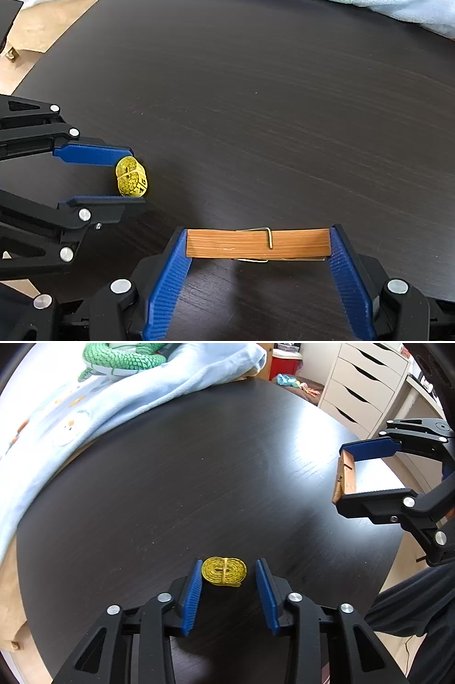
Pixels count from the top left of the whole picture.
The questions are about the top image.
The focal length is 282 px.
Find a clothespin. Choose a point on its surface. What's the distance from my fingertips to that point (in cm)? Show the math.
Where the fingertips would meet: at (259, 239), depth ~ 12.9 cm
Clothespin: at (258, 243), depth ~ 11.2 cm
Forward = object depth - fingertip depth = 11.2 - 12.9 = -1.7 cm
Right of the fingertips ~ -0.1 cm
Down from the fingertips ~ -0.4 cm
Distance = sqrt(forward**2 + right**2 + down**2) = sqrt((-1.7)**2 + (-0.1)**2 + (-0.4)**2) = 1.7 cm
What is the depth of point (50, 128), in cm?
14.9
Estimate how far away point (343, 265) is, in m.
0.094
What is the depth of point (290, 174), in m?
0.184
